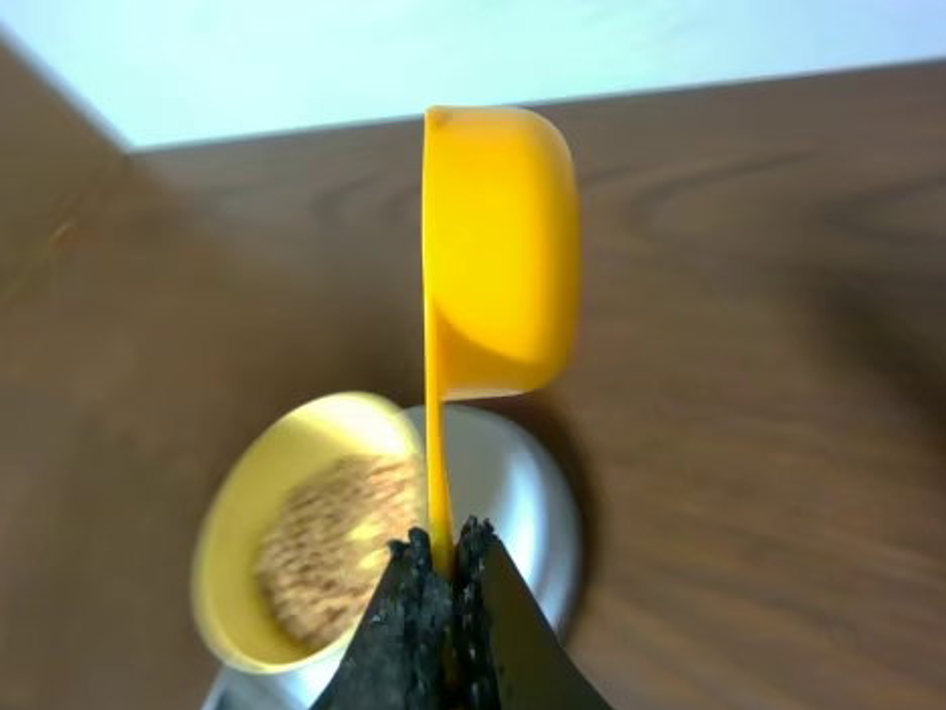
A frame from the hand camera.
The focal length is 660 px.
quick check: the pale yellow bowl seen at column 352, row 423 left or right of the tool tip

Left.

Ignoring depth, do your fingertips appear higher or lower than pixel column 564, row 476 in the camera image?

Lower.

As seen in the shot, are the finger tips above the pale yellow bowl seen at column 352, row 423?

No.

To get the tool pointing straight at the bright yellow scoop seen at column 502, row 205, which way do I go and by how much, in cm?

Right 1.3 centimeters; up 4.8 centimeters.

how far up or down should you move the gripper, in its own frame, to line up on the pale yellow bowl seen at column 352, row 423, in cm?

Down 8.2 centimeters.

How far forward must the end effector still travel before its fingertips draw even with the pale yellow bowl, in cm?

19.3 centimeters.

